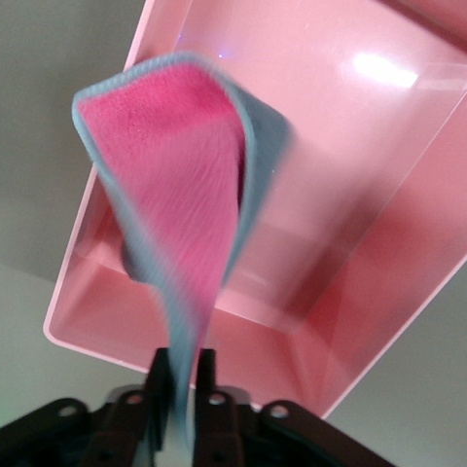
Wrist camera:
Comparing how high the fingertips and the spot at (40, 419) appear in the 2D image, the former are higher.
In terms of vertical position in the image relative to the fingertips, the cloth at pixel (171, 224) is further up.
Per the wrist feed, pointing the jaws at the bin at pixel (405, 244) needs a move up.
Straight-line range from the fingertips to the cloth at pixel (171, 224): 0.07 meters.
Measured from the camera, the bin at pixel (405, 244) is 0.30 meters away.
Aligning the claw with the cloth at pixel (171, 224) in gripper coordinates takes 0.01 meters left and 0.06 meters up.
